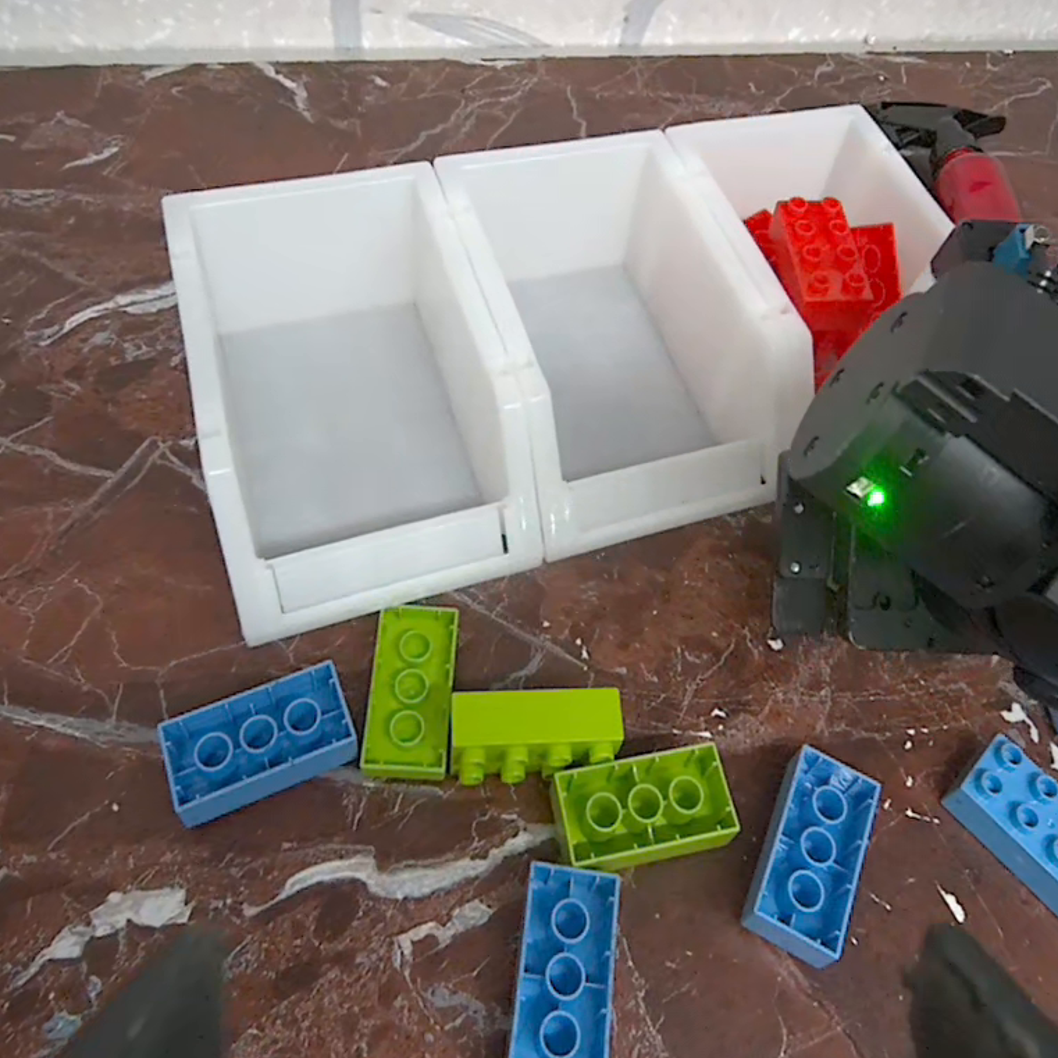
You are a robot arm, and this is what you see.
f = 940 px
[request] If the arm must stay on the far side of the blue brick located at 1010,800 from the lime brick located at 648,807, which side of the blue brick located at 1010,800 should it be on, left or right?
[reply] right
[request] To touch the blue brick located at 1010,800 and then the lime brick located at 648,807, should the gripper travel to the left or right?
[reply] left
